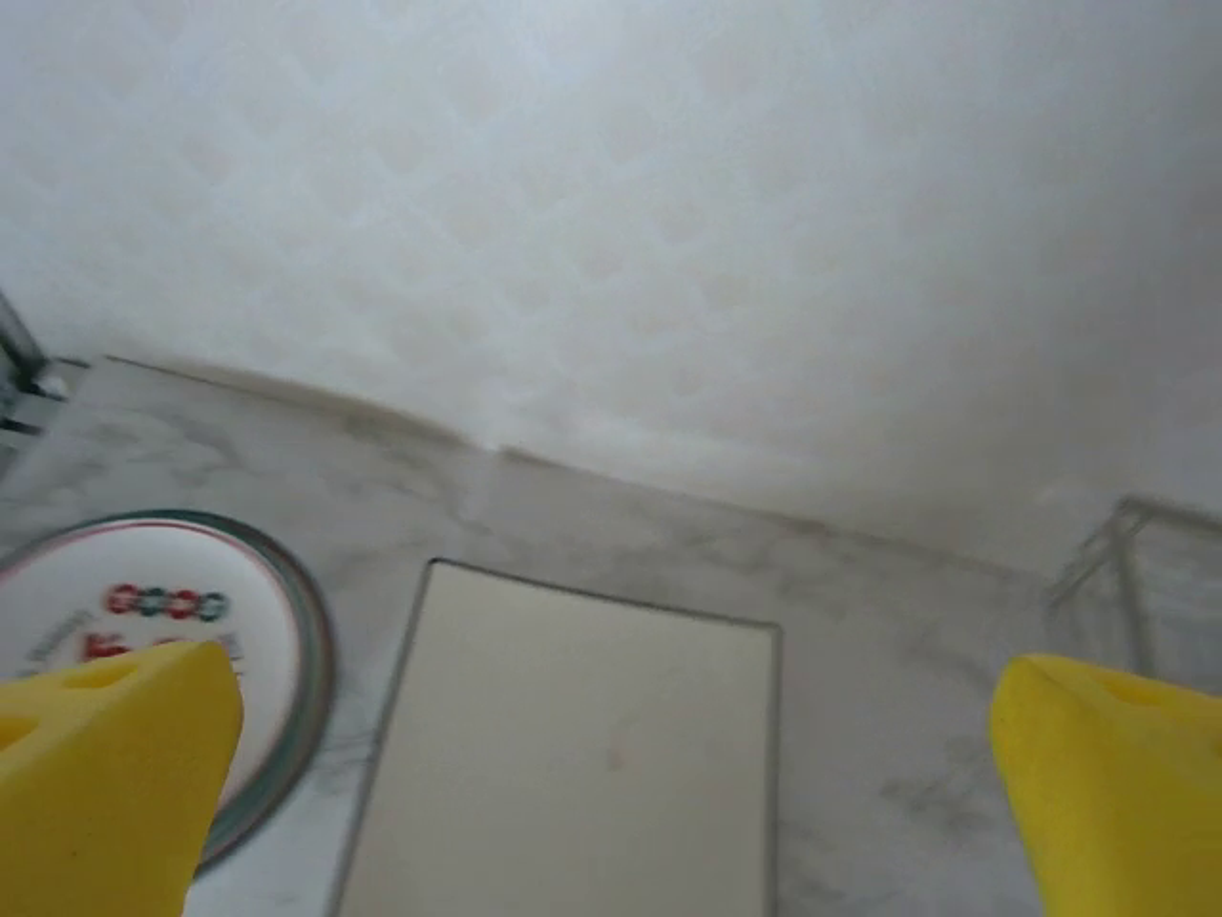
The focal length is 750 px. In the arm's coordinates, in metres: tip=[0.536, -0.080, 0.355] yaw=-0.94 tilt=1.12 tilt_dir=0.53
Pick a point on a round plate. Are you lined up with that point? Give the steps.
Round plate: pixel (117, 583)
Spot straight below the gripper: (478, 888)
Offset right in the picture ≈ -0.206 m
Offset up in the picture ≈ 0.132 m
Picture right, in the arm's axes = (cos(yaw), sin(yaw)) = (cos(-0.94), sin(-0.94)) = (0.590, -0.808)
Picture up, in the arm's axes = (-sin(yaw), cos(yaw)) = (0.808, 0.590)
Move = offset right * picture right + offset up * picture up = -0.206 * (0.590, -0.808) + 0.132 * (0.808, 0.590) = (-0.015, 0.244) m
New position = tip + move = (0.536, -0.080) + (-0.015, 0.244) = (0.521, 0.164) m
Length of the move = sqrt((-0.015)^2 + 0.244^2) = 0.244 m
Lined up (within 0.02 m)? 0.244 >= 0.02, so no
